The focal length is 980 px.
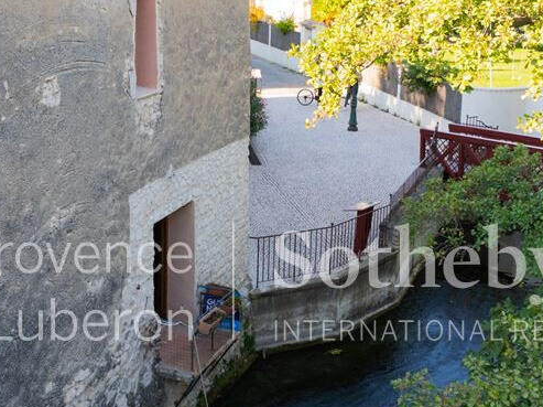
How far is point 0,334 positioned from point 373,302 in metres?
11.5

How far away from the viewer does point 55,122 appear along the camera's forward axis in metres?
12.4

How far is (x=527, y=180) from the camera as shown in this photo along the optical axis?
51.4 ft

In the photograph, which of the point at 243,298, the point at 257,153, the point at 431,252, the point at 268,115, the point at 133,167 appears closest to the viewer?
the point at 133,167

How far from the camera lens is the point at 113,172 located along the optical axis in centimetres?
1397

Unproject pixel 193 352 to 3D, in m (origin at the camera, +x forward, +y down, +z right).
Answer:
(15.97, 2.43, -1.28)

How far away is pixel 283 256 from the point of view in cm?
2157

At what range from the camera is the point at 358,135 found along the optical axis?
3368cm

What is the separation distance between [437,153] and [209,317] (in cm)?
1136

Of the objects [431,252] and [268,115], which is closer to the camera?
[431,252]

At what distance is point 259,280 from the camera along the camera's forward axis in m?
20.2

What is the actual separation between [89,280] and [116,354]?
1.58 metres

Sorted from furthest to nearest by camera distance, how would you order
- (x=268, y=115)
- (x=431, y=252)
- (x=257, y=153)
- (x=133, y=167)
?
(x=268, y=115) → (x=257, y=153) → (x=431, y=252) → (x=133, y=167)

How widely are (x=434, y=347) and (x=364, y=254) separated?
2.63m

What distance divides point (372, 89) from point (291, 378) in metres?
22.4

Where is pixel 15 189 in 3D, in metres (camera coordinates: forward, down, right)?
(11.73, -0.16, -3.02)

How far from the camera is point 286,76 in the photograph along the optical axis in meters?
46.7

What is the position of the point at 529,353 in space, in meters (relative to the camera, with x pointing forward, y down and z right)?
(11.60, 1.79, 3.08)

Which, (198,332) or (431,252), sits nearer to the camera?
(198,332)

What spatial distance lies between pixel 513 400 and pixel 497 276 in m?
14.1

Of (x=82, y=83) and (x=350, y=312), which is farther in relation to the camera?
(x=350, y=312)

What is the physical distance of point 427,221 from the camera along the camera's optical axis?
22.5m

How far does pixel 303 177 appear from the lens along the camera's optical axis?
92.2 ft
